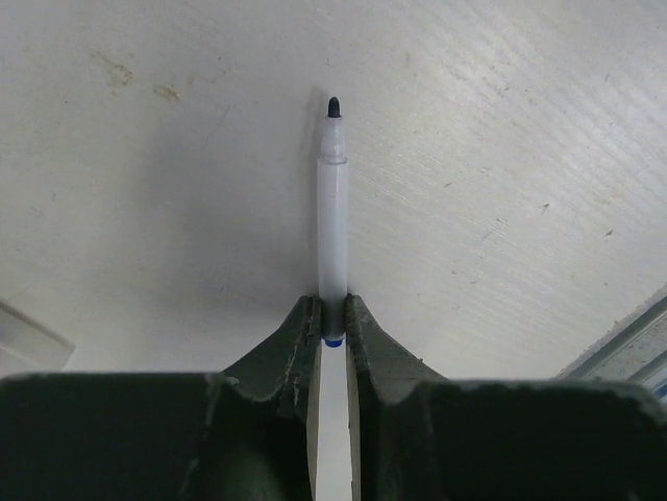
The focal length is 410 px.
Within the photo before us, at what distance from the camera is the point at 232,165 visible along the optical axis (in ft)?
0.399

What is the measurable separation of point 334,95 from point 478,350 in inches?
4.64

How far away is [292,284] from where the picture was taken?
0.146m

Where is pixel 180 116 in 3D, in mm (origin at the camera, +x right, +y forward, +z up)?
(-43, 113, 38)

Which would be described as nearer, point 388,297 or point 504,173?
point 504,173

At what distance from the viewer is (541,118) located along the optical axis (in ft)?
0.395

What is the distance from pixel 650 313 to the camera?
0.166m

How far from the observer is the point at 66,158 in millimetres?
117

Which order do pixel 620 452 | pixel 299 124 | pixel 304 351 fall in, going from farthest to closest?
pixel 299 124 > pixel 304 351 > pixel 620 452

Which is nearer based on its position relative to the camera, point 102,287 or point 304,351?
point 304,351

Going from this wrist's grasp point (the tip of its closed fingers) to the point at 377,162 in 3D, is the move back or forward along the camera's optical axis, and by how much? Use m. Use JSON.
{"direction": "back", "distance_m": 0.025}

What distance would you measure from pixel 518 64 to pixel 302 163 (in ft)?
0.218

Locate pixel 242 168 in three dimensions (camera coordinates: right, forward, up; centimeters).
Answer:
(-2.7, 12.2, 2.6)

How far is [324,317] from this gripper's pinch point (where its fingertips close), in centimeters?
0.6

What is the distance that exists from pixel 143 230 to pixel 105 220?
0.011 metres

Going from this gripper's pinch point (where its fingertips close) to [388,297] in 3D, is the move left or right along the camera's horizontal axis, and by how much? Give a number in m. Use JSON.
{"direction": "right", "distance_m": 0.020}

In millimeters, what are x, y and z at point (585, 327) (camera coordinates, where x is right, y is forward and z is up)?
(104, 167, -30)

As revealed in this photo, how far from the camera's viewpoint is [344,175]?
0.122m

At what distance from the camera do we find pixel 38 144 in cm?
11.4

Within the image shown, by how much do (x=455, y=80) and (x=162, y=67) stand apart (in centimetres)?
7.9

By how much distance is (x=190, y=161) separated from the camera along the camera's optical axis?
12.0 cm

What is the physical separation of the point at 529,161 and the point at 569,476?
0.384 ft

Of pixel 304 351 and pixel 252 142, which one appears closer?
pixel 304 351

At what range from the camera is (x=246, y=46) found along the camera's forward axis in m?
0.105

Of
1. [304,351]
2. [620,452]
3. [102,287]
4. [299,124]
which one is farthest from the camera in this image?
[102,287]

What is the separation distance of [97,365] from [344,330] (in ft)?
0.325

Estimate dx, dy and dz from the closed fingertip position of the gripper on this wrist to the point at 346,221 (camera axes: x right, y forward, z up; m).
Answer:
(0.004, -0.017, 0.029)
